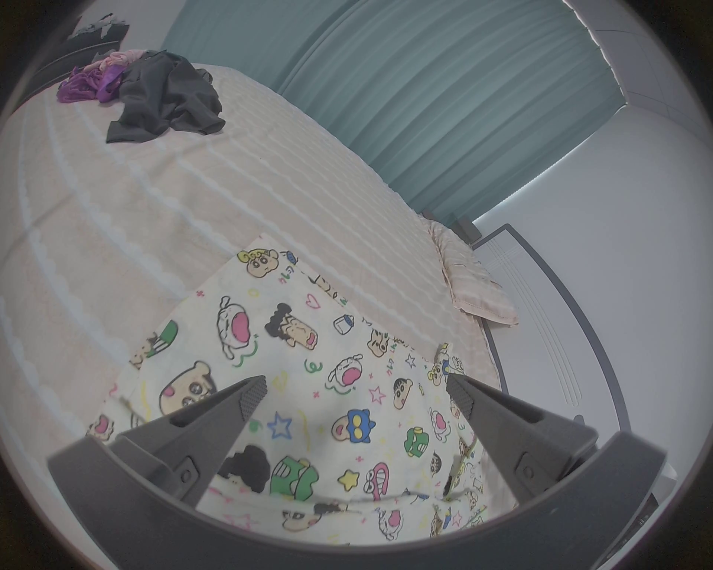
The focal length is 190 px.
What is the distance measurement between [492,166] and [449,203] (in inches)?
17.95

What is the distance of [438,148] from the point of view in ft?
3.57

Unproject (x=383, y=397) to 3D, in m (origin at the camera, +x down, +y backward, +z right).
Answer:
(0.154, -0.238, 0.037)

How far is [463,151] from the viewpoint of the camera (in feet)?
3.51

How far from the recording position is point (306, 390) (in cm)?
18.0

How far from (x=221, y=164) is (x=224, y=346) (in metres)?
0.30

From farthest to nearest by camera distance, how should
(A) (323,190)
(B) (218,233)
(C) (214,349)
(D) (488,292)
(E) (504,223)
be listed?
(E) (504,223) → (D) (488,292) → (A) (323,190) → (B) (218,233) → (C) (214,349)

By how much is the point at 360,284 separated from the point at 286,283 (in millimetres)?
144

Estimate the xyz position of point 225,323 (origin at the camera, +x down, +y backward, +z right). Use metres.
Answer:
(0.036, -0.159, -0.122)

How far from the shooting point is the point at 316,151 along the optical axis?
572mm

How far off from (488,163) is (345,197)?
134.8 cm

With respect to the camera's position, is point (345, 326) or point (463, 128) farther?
point (463, 128)

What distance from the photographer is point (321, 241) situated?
326mm

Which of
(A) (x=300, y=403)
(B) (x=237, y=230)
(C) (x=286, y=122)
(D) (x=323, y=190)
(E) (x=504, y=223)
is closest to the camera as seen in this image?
(A) (x=300, y=403)

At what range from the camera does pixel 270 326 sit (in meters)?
0.19

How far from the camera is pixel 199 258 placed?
0.553 feet

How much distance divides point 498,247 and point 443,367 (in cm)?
107.7

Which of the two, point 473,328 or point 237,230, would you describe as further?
point 473,328

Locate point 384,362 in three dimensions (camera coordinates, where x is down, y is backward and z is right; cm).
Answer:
(11.7, -27.7, 4.4)

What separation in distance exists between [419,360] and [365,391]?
147 mm

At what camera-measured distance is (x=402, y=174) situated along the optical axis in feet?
4.14

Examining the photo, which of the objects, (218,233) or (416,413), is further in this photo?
(416,413)

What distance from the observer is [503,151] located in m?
1.00
